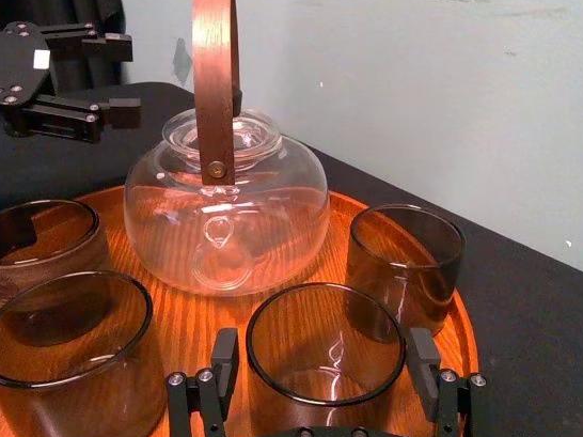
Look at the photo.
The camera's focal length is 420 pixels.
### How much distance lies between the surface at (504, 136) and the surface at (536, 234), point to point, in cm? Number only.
9

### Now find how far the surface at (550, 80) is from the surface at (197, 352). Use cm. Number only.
31

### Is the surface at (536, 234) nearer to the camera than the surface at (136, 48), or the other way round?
surface at (536, 234)

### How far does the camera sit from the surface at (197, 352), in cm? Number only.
24

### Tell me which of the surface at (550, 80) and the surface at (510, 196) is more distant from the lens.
surface at (510, 196)

